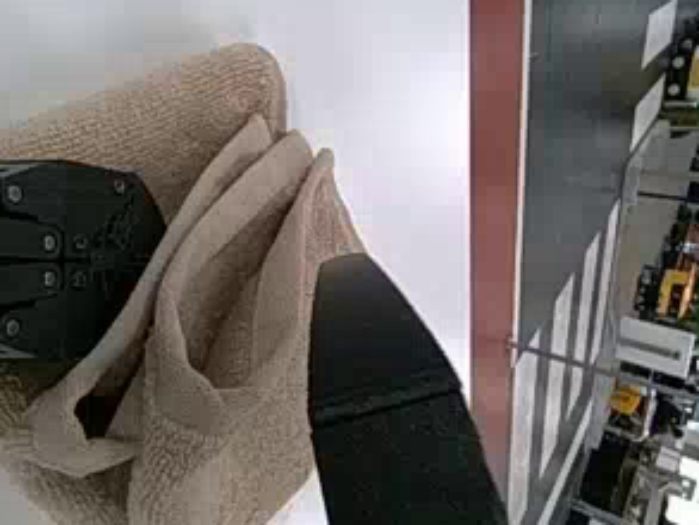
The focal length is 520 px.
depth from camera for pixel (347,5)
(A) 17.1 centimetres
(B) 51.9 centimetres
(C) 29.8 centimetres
(C) 29.8 centimetres

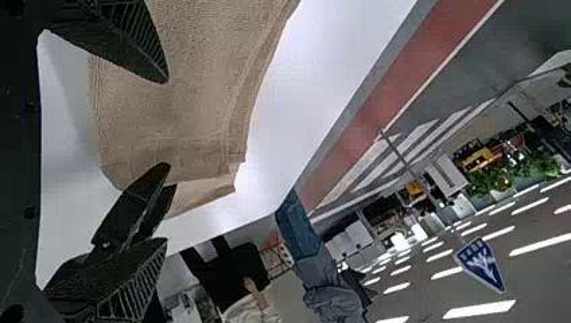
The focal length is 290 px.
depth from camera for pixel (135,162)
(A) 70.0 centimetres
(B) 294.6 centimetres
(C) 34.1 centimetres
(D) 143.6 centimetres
(C) 34.1 centimetres

